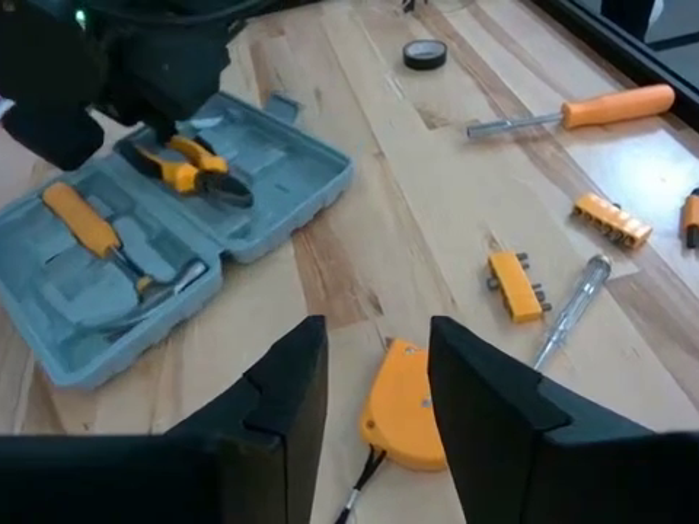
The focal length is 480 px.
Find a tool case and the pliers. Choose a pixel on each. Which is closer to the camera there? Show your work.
Tool case: at (64, 290), depth ≈ 32.5 cm
Pliers: at (188, 165), depth ≈ 36.7 cm
Comparison: 32.5 < 36.7
Closer to the camera: tool case
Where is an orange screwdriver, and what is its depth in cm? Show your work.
Position in the image: (641, 102)
Edge pixels: (468, 133), (673, 96)
Size in the image = sqrt((673 - 468)^2 + (133 - 96)^2) = 208 px
Actual size ≈ 16.7 cm
Depth = focal length * actual size / size in the image = 480 * 16.7 / 208 = 38.5 cm
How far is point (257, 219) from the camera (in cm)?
36.1
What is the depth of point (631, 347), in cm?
27.1
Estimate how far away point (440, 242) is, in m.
0.337
